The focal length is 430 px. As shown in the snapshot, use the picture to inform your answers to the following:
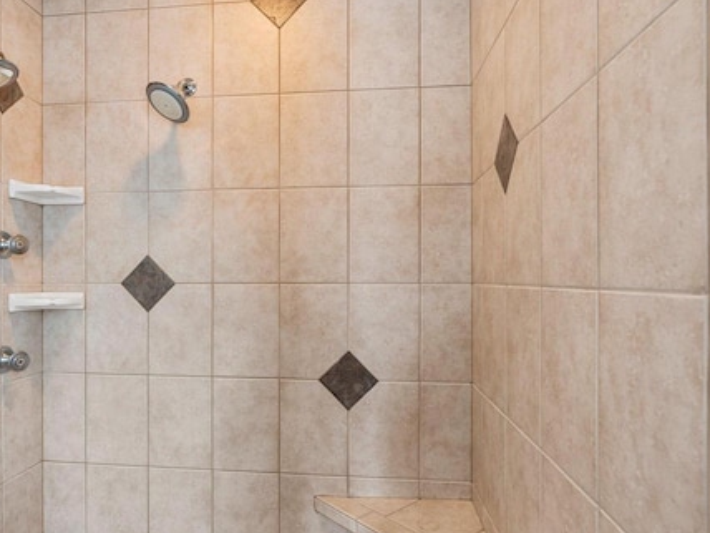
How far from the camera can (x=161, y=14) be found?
1431 mm

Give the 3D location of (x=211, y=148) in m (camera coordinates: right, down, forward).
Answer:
(-0.49, -0.39, 1.41)

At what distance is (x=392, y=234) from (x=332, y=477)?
0.80 m

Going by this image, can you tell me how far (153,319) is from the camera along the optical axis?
1.39 meters

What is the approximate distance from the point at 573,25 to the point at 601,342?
47 cm

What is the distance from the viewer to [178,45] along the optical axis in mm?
1428

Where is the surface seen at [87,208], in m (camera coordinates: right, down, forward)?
(-0.93, -0.20, 1.40)

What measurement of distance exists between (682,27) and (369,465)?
1.28 m

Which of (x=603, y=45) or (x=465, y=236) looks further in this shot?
(x=465, y=236)

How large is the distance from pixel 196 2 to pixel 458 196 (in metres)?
1.09

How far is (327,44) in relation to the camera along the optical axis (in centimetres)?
142

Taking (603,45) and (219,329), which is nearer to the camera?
(603,45)

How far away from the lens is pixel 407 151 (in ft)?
4.65

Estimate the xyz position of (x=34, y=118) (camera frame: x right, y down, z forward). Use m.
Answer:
(-1.10, -0.50, 1.38)

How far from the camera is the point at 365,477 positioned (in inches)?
53.5

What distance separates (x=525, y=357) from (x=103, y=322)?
1303mm

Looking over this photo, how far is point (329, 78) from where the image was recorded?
142cm

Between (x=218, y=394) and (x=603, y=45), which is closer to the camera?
(x=603, y=45)

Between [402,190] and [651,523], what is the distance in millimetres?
1069

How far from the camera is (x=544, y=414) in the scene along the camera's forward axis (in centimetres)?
79

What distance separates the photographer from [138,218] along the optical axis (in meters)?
1.40
